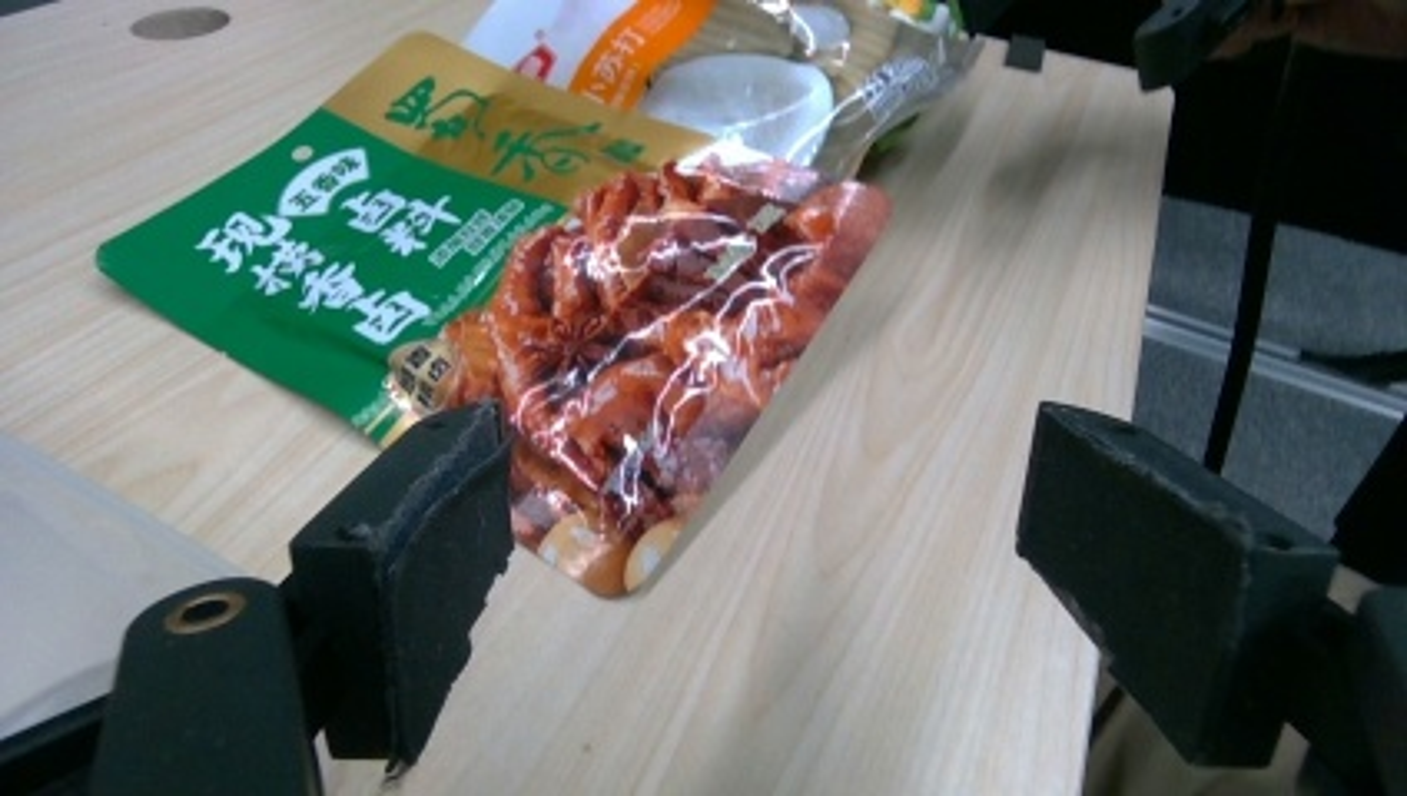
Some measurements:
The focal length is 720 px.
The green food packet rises 33 millimeters from the table.
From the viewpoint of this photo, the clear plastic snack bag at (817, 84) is 274 millimeters away.
